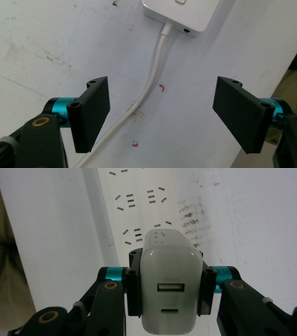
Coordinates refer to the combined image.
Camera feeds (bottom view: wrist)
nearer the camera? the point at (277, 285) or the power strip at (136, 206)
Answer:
The power strip at (136, 206).
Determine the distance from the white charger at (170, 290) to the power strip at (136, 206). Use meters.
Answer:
0.131 m.
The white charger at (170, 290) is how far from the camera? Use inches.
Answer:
3.1 in.
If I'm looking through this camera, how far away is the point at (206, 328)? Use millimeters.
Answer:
232 mm.
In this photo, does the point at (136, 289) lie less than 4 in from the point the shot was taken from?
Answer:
Yep.
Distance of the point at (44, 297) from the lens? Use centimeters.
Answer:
21.2 cm.
